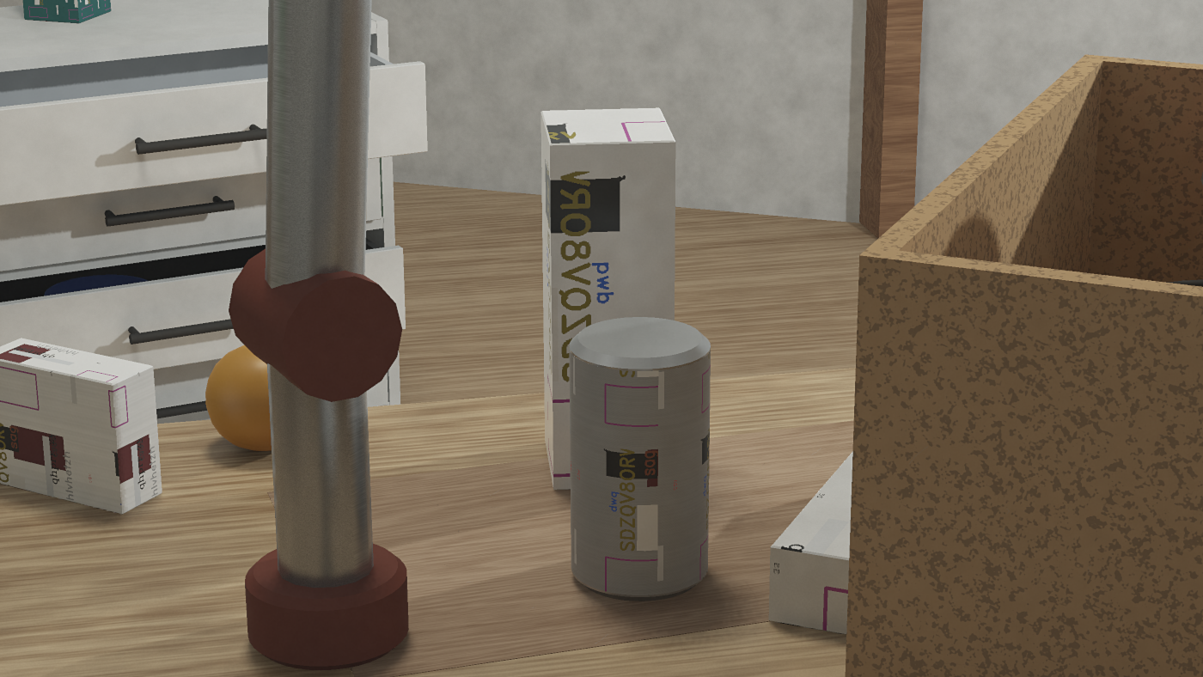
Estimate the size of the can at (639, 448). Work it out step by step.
Real size ≈ 13.3 cm
Edge pixels: (639, 317), (639, 600)
Size in the image = 600 − 317 = 283 px
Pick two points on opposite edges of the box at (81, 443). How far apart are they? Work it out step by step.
Real size ≈ 7.9 cm
Edge pixels: (81, 350), (81, 503)
Size in the image = 503 − 350 = 153 px
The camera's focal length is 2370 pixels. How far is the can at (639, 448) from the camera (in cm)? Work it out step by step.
Depth = focal length × real size / size in the image = 2370 × 13.3 / 283 = 111.4 cm
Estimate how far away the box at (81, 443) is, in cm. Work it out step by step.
Depth = focal length × real size / size in the image = 2370 × 7.9 / 153 = 122.4 cm
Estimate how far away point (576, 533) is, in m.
1.122
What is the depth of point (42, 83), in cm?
261.5
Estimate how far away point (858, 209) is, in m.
3.926
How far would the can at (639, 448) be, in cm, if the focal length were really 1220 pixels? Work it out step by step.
Depth = focal length × real size / size in the image = 1220 × 13.3 / 283 = 57.3 cm
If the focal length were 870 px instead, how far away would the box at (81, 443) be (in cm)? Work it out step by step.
Depth = focal length × real size / size in the image = 870 × 7.9 / 153 = 44.9 cm
